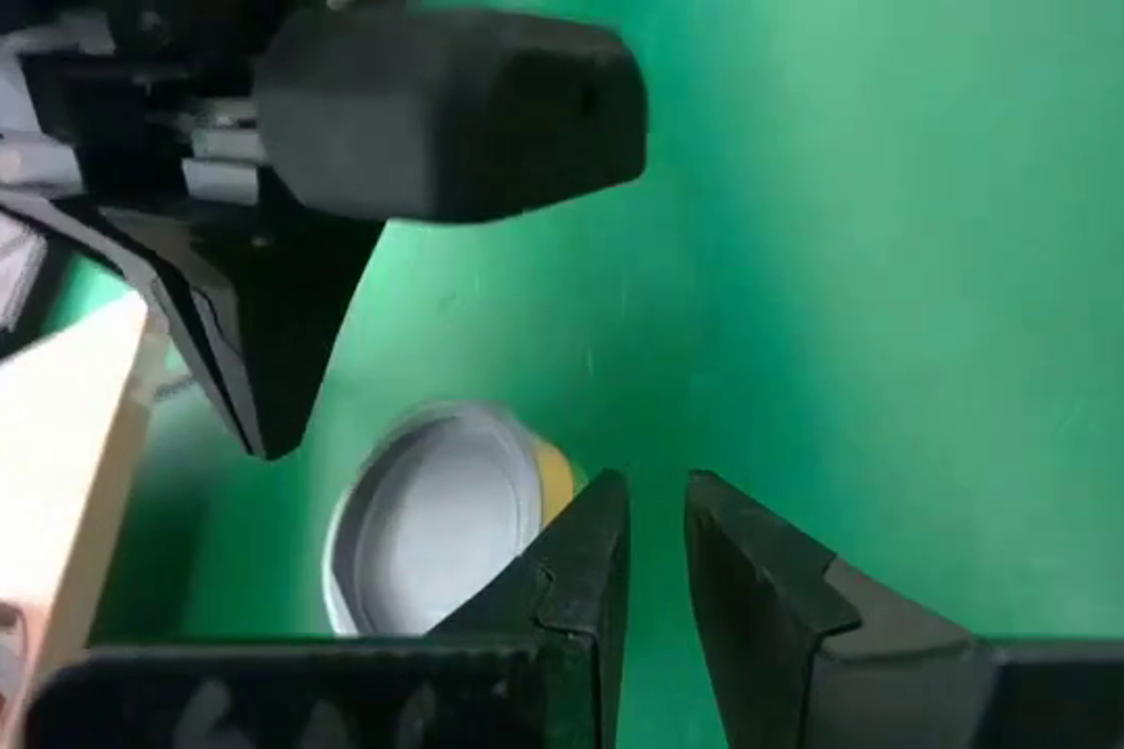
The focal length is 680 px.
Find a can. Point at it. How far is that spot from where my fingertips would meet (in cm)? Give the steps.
Where the fingertips would meet: at (657, 499), depth ≈ 11.0 cm
Can: at (461, 487), depth ≈ 15.5 cm
Ahead = object depth - fingertip depth = 15.5 - 11.0 = 4.5 cm
Right of the fingertips ≈ -4.1 cm
Down from the fingertips ≈ 0.5 cm
Distance = √(ahead² + right² + down²) = √(4.5² + (-4.1)² + 0.5²) = 6.1 cm
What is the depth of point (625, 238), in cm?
20.7
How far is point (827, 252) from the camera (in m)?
0.171
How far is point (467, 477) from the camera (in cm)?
15.5
